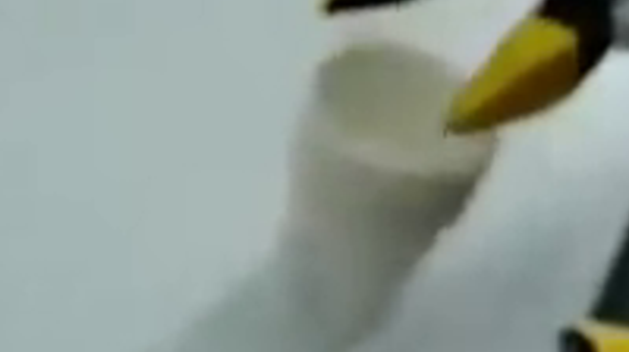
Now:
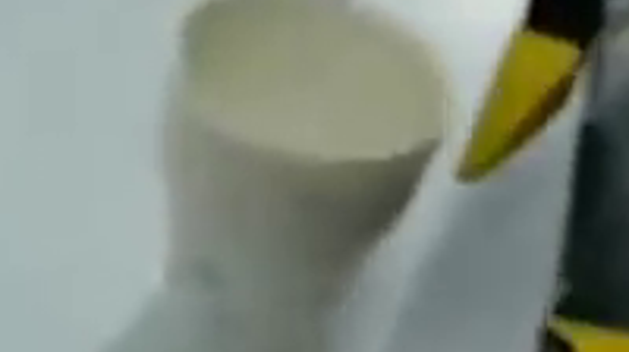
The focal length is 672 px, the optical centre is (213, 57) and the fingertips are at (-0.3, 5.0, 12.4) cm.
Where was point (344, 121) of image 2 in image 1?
[423, 149]
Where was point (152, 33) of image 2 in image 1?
[288, 58]
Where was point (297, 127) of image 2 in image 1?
[382, 142]
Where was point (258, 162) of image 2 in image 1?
[347, 171]
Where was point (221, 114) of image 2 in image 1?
[335, 131]
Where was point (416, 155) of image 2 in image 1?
[470, 172]
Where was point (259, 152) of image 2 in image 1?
[350, 163]
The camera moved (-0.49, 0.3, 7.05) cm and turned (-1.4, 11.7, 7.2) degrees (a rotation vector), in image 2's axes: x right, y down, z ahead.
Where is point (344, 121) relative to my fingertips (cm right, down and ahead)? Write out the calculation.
In image 1: (423, 149)
Lens distortion: too large to triangulate
Estimated depth ≈ 17.2 cm
Right of the camera = (x − centre x) × depth ÷ focal length = (344 − 213) × 17.2 ÷ 672 = 3.4 cm
Down from the camera = (y − centre y) × depth ÷ focal length = (121 − 57) × 17.2 ÷ 672 = 1.6 cm
From the fingertips = (right, down, depth) − fingertips = (3.4, 1.6, 17.2) − (-0.3, 5.0, 12.4) = (3.7, -3.4, 4.8) cm
Would closing now pinch that exact spot? no
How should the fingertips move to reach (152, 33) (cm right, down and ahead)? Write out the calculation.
In image 1: (288, 58)
Lens distortion: small
Without the rotation = (288, 58) rotated by (1.4, -11.7, -7.2) degrees = (149, 41)
Parallax in y = 41 − 33 = 8 px, too small to triangulate
Estimated depth ≈ 37.2 cm
Right of the camera = (x − centre x) × depth ÷ focal length = (152 − 213) × 37.2 ÷ 672 = -3.4 cm
Down from the camera = (y − centre y) × depth ÷ focal length = (33 − 57) × 37.2 ÷ 672 = -1.3 cm
From the fingertips = (right, down, depth) − fingertips = (-3.4, -1.3, 37.2) − (-0.3, 5.0, 12.4) = (-3.1, -6.3, 24.8) cm
Would closing now pinch that exact spot? no
